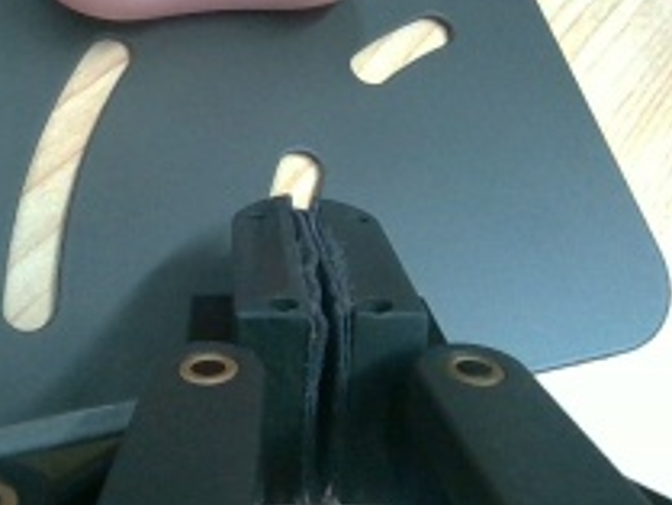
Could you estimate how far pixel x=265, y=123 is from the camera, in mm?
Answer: Approximately 126 mm.
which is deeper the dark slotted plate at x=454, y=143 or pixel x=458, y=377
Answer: The dark slotted plate at x=454, y=143.
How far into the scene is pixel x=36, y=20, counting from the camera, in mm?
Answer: Approximately 121 mm.
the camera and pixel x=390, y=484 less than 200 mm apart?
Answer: Yes.
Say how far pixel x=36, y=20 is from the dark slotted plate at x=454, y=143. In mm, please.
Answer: Approximately 81 mm.
